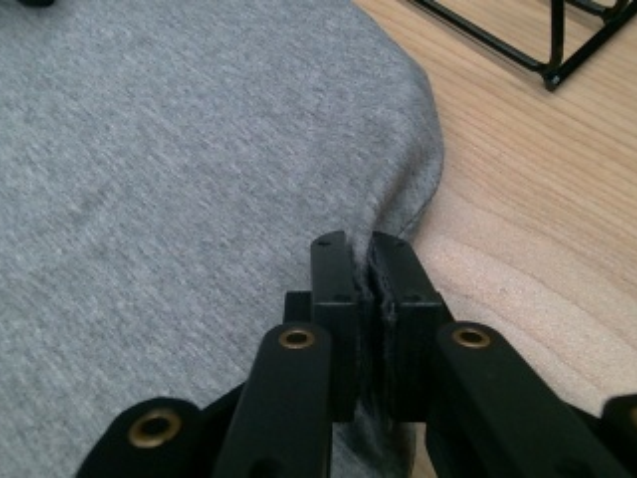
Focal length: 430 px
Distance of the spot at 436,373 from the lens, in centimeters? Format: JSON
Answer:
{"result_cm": 6.7}
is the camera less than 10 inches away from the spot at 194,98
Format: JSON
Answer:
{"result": true}
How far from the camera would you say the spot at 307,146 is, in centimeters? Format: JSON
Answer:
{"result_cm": 11.7}
